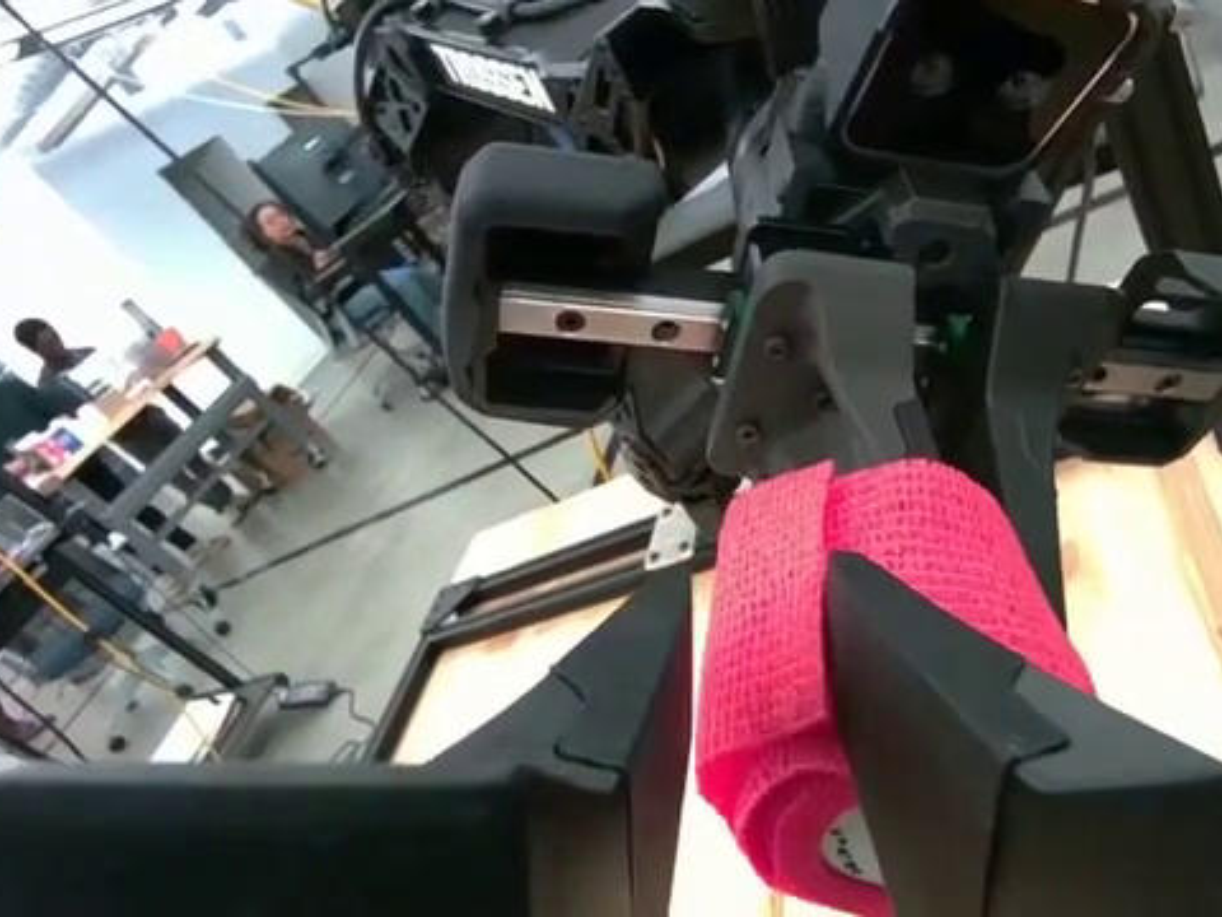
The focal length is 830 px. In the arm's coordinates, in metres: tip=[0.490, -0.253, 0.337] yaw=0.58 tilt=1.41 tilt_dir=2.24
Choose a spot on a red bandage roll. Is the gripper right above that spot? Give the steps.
Red bandage roll: pixel (905, 513)
Spot straight below the gripper: (774, 634)
Gap right in the image ≈ 0.022 m
Gap up in the image ≈ 0.014 m
Image right, in the arm's axes = (cos(yaw), sin(yaw)) = (cos(0.58), sin(0.58)) = (0.836, 0.548)
Image up, in the arm's axes = (-sin(yaw), cos(yaw)) = (-0.548, 0.836)
Move = gap right × image right + gap up × image up = 0.022 × (0.836, 0.548) + 0.014 × (-0.548, 0.836) = (0.011, 0.024) m
Target = tip + move = (0.490, -0.253) + (0.011, 0.024) = (0.501, -0.229) m
Length of the move = √(0.011² + 0.024²) = 0.026 m
Lined up (within 0.02 m)? 0.026 ≥ 0.02, so no
